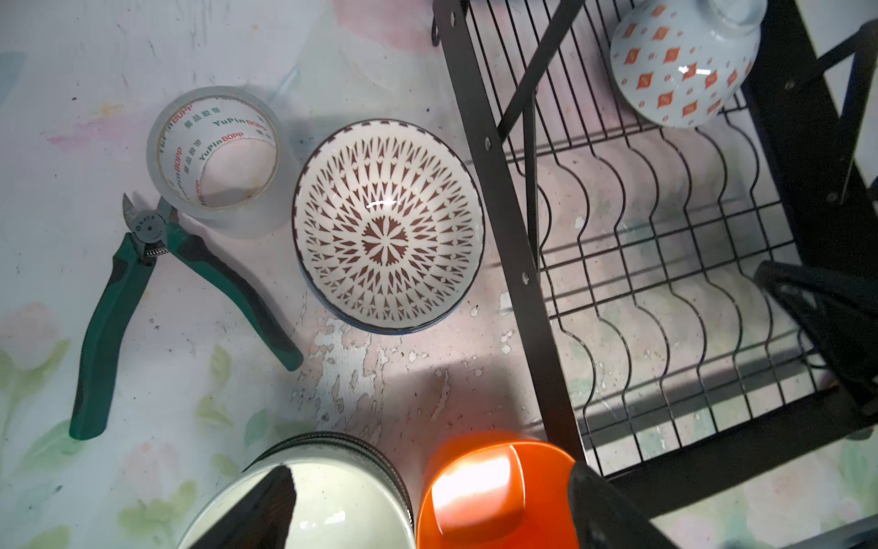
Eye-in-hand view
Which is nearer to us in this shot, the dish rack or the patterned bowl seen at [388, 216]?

the patterned bowl

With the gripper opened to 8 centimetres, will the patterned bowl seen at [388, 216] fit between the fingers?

no

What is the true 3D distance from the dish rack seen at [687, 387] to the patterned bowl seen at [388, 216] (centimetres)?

~30.0 centimetres

